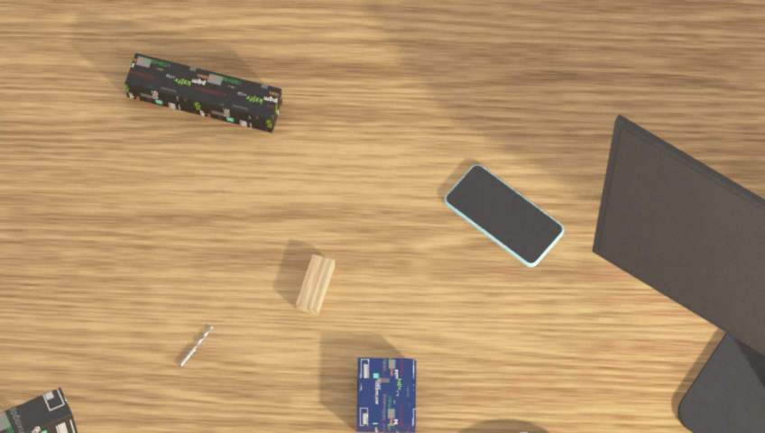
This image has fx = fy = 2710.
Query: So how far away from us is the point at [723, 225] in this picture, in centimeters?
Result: It's 293 cm away.
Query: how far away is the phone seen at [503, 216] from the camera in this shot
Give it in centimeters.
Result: The depth is 335 cm.
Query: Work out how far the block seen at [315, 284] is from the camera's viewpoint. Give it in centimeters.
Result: Roughly 330 cm.
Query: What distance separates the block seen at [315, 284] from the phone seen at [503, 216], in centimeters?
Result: approx 25 cm
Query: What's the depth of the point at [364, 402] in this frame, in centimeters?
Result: Around 323 cm.
